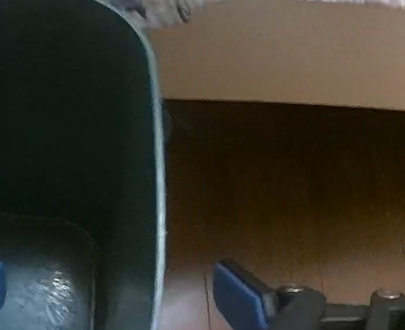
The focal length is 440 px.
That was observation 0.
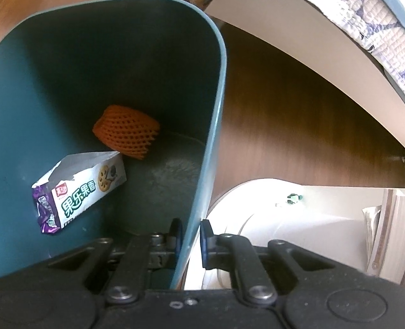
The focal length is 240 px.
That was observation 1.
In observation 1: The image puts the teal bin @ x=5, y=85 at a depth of 14.1 cm.
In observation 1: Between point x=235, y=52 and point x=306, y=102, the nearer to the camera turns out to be point x=235, y=52.
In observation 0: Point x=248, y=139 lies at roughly 53.6 cm from the camera.
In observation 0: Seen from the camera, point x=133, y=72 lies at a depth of 20.2 cm.
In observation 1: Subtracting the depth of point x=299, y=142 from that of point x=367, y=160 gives 17.6 cm.
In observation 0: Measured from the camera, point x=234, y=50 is 29.2 cm away.
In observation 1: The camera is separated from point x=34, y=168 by 20.0 cm.
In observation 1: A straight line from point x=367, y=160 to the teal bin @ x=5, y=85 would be 100.7 cm long.
